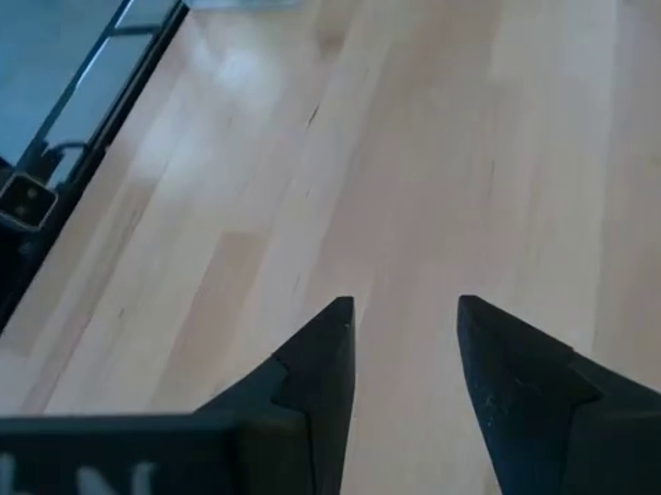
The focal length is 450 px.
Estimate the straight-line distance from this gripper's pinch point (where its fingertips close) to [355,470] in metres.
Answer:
0.196

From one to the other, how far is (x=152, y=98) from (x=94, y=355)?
0.934ft

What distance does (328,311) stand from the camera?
0.317ft

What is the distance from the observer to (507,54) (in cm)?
36.6

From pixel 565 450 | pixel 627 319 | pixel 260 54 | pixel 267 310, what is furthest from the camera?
pixel 260 54

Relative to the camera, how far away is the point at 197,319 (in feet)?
1.161

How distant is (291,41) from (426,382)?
0.370 metres

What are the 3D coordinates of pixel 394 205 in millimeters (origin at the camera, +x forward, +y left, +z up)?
(339, -49, 32)

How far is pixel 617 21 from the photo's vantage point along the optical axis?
34.3 centimetres

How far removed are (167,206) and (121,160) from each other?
0.326 ft

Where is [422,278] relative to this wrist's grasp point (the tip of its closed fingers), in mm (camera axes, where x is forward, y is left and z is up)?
(198, -45, -3)

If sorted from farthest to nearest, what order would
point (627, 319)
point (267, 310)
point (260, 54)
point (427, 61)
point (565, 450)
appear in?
point (260, 54) > point (427, 61) > point (267, 310) > point (627, 319) > point (565, 450)

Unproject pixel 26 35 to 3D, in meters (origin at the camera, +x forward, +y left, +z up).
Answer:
(2.403, 1.554, 1.094)

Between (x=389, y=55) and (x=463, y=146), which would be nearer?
(x=463, y=146)

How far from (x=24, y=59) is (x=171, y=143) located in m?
2.413

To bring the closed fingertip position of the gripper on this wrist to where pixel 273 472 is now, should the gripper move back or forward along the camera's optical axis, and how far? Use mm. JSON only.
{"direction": "back", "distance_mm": 61}

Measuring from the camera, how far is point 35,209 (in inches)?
17.32

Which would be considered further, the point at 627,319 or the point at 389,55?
the point at 389,55

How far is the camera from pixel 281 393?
0.208ft

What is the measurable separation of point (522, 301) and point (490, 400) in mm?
209

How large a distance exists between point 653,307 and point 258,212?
0.291m

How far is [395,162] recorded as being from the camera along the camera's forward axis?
35.6cm

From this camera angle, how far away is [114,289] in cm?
39.7

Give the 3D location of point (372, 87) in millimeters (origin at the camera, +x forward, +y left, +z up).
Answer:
(402, -38, 145)

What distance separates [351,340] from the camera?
3.56 inches

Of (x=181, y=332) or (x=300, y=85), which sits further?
(x=300, y=85)

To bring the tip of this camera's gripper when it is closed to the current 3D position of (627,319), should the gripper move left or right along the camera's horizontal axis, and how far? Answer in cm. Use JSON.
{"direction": "right", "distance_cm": 15.6}
